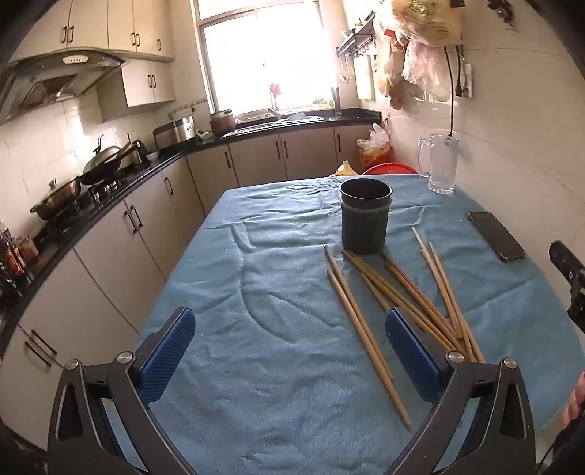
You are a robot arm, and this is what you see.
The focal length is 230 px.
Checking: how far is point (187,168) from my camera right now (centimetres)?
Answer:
150.5 centimetres
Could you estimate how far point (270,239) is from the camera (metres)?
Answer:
0.422 metres
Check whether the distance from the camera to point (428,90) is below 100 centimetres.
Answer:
Yes
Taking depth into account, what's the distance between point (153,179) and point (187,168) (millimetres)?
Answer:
438 millimetres
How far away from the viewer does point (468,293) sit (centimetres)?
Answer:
24.6 centimetres
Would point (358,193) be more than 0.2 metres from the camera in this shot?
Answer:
Yes
